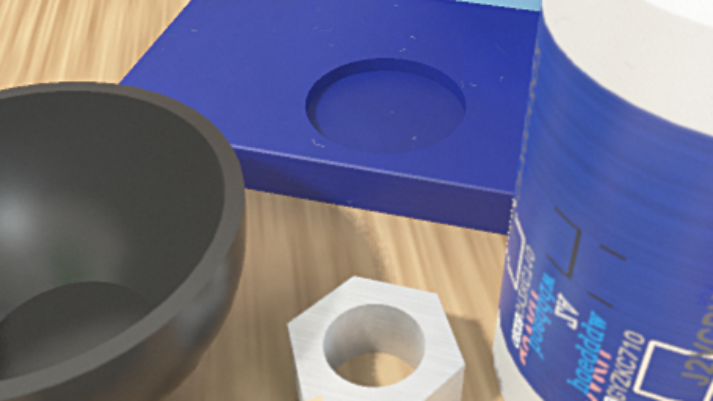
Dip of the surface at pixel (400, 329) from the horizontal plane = 90°
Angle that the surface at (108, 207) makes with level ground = 58°
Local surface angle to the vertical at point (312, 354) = 90°
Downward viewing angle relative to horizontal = 43°
